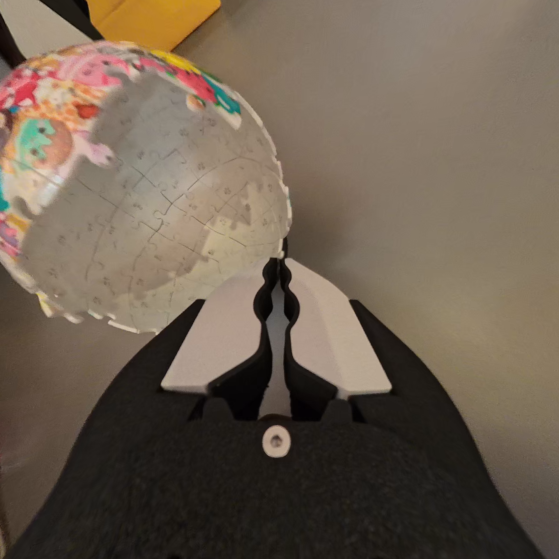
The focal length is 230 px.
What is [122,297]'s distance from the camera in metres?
0.097

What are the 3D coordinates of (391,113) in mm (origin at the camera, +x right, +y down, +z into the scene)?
(82, -121, 171)

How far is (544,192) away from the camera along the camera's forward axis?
0.136 meters

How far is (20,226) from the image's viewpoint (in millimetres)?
65

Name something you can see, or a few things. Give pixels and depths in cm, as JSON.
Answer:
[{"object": "ball", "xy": [145, 193], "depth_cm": 8.3}]

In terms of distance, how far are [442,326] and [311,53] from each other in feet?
0.788

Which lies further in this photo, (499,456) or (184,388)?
(499,456)

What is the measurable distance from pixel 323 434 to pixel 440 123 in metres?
0.204

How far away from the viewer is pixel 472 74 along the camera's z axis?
15.9cm

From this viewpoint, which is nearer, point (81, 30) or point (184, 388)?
point (184, 388)

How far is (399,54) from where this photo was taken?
0.581 feet

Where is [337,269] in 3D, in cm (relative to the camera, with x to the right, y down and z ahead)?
(4.0, -0.7, 16.3)

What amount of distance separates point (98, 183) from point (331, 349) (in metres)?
0.086

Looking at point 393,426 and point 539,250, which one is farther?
point 539,250

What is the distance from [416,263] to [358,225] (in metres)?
0.045

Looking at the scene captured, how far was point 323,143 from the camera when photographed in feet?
0.601

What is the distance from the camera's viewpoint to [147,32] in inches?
9.00

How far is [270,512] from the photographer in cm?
4.0
